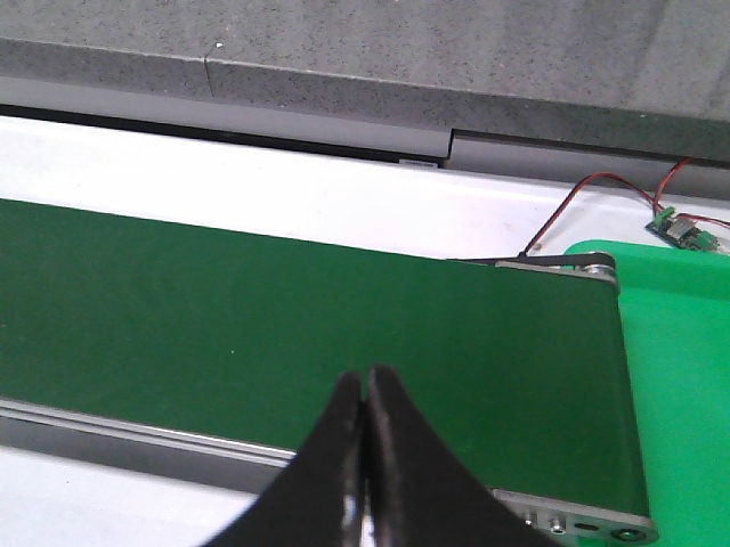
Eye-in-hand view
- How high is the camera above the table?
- 34.4 centimetres.
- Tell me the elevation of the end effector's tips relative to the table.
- 23.7 centimetres.
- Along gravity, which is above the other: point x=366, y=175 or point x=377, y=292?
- Point x=377, y=292.
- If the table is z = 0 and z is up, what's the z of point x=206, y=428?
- 6.4 centimetres.
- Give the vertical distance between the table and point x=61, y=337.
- 6.5 centimetres.
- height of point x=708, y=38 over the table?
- 9.2 centimetres.
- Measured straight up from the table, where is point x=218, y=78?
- 7.7 centimetres.
